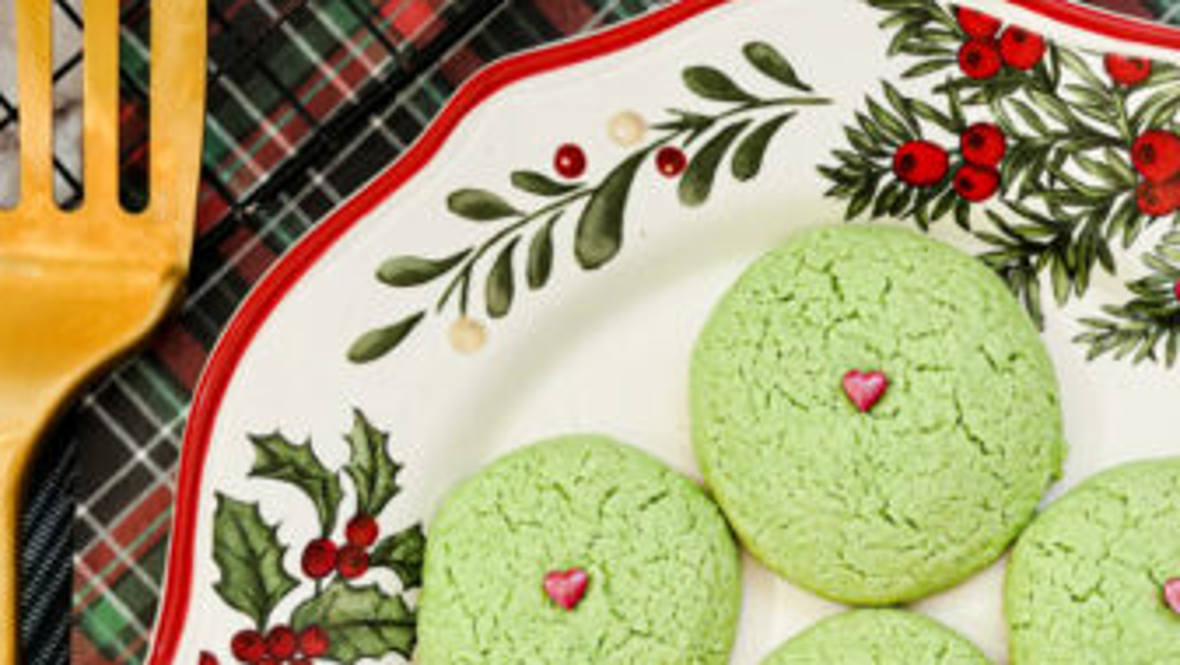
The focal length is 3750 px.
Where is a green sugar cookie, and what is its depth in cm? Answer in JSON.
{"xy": [873, 411], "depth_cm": 68.4}
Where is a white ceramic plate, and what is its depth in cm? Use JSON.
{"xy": [1146, 362], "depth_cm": 71.0}
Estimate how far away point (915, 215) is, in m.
0.711
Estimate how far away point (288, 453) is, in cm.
70.6
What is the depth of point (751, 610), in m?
0.711
